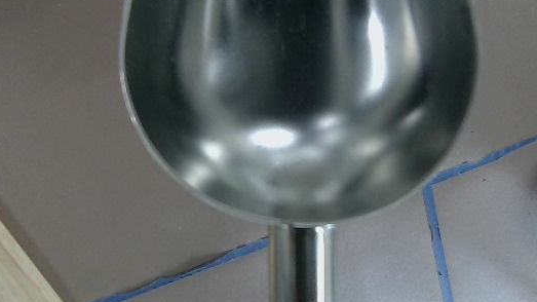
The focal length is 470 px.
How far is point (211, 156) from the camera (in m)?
0.123
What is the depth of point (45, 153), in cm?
36.2
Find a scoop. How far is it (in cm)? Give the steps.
Location: (300, 52)
Endpoints: (136, 124), (459, 124)
Apparent size = 459 - 136 = 323 px
True size ≈ 8.8 cm
Distance from the camera = focal length × true size / apparent size = 470 × 8.8 / 323 = 12.8 cm
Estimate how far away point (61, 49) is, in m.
0.338
